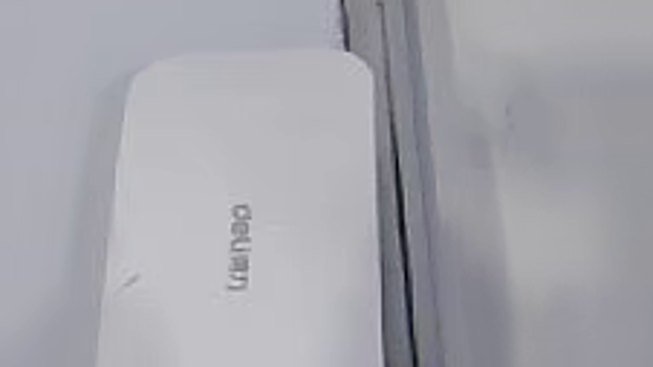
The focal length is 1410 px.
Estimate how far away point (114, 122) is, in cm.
37.6
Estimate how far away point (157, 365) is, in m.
0.306
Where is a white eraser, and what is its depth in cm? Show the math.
Location: (244, 301)
Opposite edges: (99, 310), (379, 310)
Span in pixels = 379 - 99 = 280 px
Actual span ≈ 6.3 cm
Depth = focal length · actual span / span in pixels = 1410 · 6.3 / 280 = 31.7 cm
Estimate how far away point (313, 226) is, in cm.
32.4
